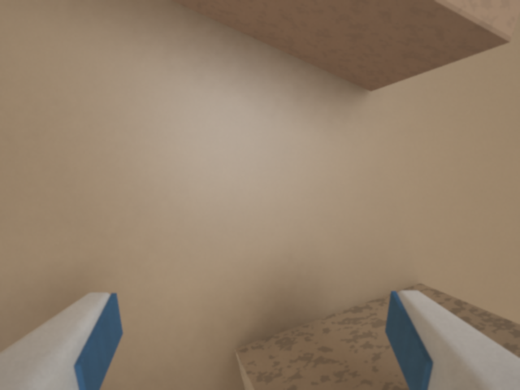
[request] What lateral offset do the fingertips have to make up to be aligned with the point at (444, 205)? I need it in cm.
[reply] 8.4 cm to the right, approximately.
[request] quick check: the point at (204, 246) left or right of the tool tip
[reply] Left.
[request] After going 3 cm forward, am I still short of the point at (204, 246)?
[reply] Yes.
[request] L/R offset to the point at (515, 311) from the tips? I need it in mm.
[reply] From here, 124 mm to the right.
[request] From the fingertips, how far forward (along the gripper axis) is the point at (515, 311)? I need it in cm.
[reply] It's 6.5 cm.
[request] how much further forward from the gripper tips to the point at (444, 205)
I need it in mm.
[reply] The point at (444, 205): 72 mm.
